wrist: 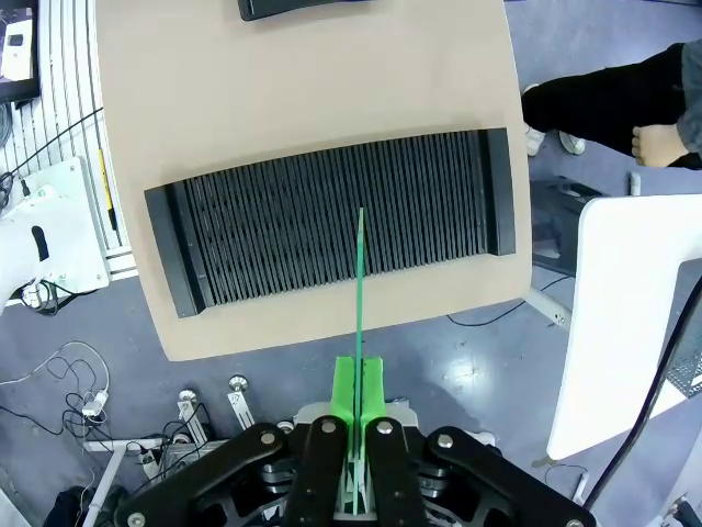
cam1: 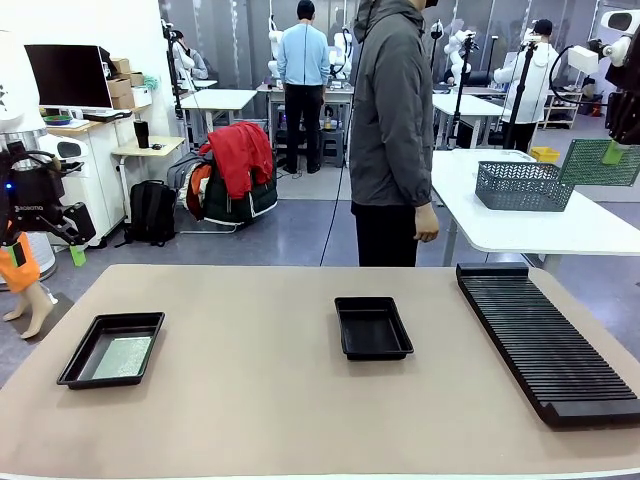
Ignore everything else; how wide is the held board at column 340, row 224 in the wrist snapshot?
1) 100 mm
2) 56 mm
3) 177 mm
3)
